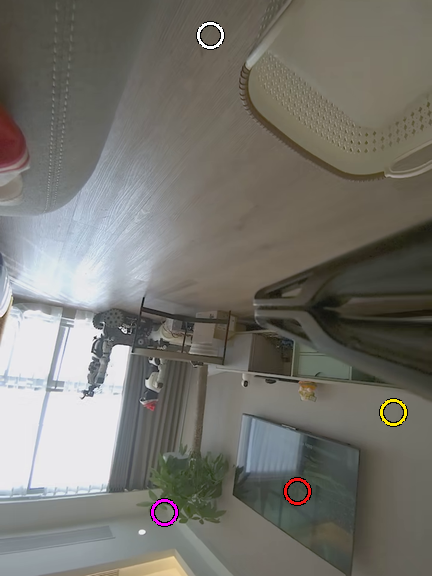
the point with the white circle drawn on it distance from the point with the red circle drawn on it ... 2.69m
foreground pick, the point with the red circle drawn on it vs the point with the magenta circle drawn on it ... The point with the red circle drawn on it
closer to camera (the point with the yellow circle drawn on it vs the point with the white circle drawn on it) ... The point with the white circle drawn on it
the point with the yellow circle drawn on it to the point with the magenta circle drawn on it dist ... 3.40m
